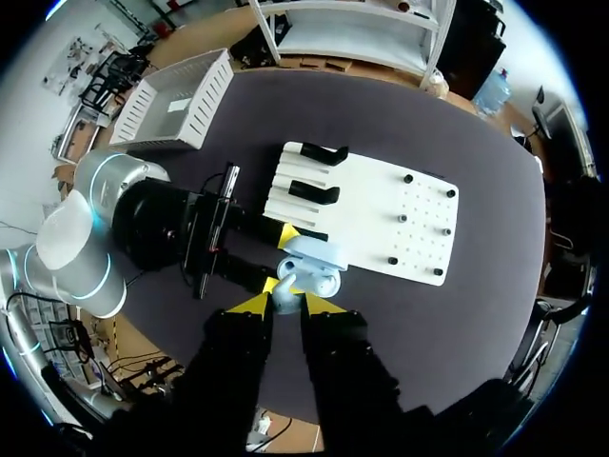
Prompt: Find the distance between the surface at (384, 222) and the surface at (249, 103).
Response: I'd say 32.9 centimeters.

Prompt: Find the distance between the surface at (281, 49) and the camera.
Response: It's 108.7 centimeters away.

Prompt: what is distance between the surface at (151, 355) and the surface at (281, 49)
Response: That's roughly 230.2 centimeters.

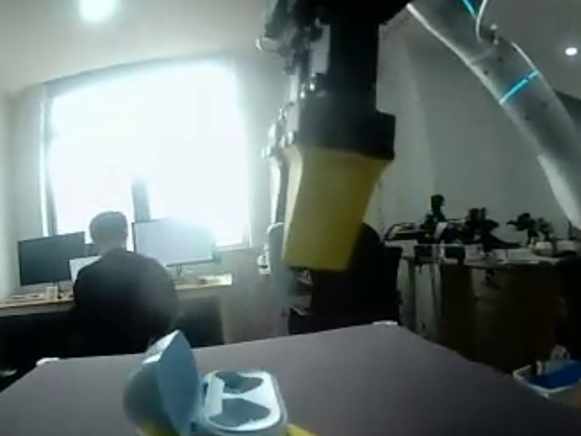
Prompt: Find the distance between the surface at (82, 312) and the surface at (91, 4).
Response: I'd say 183.8 centimeters.

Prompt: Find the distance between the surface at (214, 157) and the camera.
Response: It's 271.3 centimeters away.

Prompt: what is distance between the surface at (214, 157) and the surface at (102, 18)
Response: That's roughly 131.2 centimeters.

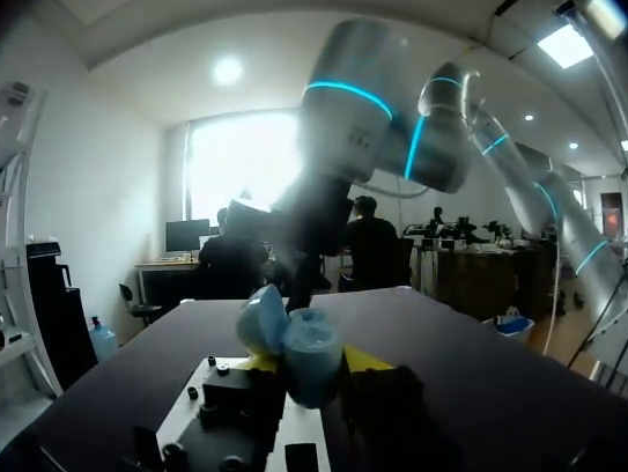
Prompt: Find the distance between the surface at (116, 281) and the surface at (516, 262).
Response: I'd say 324.7 centimeters.

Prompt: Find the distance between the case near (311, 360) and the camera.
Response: It's 9.2 centimeters away.

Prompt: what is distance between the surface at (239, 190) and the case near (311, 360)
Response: That's roughly 277.6 centimeters.

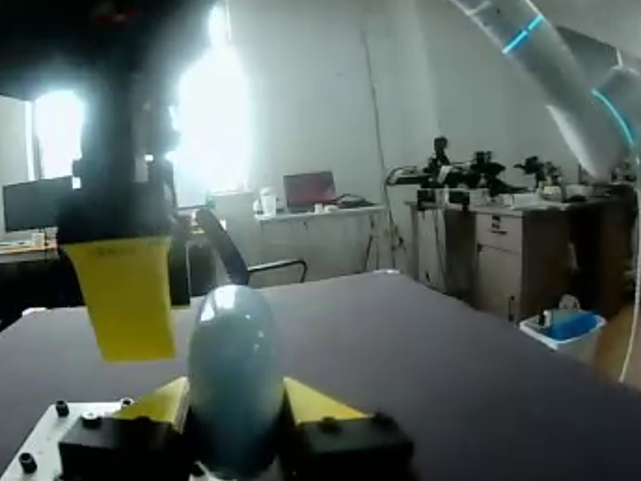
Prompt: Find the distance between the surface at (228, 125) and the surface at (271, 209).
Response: I'd say 77.2 centimeters.

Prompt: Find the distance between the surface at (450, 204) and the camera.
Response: It's 206.5 centimeters away.

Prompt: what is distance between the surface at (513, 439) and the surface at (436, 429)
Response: That's roughly 5.9 centimeters.

